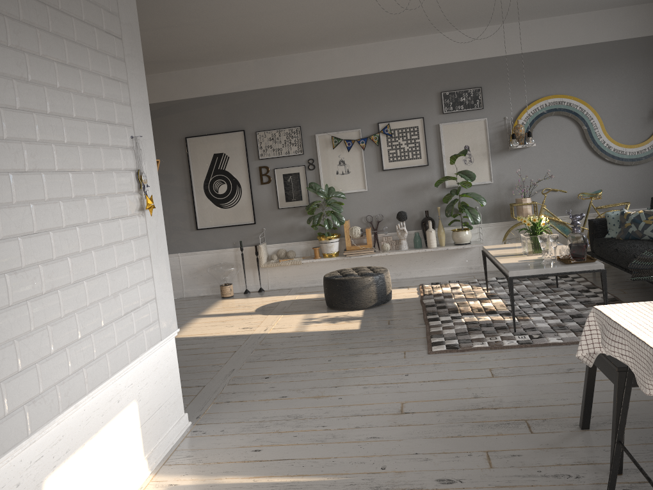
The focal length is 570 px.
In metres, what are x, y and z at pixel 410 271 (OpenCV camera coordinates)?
(1.07, 0.34, 7.27)

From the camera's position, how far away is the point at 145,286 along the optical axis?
121 inches

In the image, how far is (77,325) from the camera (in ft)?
8.00

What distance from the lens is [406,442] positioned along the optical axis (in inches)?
118

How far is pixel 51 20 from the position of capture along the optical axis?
239 centimetres

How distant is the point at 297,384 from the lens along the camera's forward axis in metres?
4.00

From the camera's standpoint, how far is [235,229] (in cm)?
750

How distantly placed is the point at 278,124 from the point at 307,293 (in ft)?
7.21

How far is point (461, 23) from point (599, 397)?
469 cm

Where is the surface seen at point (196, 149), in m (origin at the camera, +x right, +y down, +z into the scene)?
(-1.72, -1.26, 7.40)

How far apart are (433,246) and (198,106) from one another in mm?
3524

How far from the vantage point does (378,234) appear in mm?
7239

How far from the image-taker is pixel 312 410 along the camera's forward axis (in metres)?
3.53

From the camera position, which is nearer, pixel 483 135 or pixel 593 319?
pixel 593 319

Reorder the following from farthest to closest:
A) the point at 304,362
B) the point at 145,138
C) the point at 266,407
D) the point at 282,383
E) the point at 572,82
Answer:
the point at 572,82
the point at 304,362
the point at 282,383
the point at 266,407
the point at 145,138

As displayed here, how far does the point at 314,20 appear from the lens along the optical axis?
222 inches

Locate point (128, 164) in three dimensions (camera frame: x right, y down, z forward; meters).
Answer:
(-1.05, -0.43, 2.99)

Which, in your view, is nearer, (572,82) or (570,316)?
(570,316)

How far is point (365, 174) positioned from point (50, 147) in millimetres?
5120

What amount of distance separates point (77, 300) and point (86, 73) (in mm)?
1067

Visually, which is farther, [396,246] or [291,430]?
[396,246]

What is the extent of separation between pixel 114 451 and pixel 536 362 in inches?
106

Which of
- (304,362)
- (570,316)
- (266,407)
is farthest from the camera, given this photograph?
(570,316)
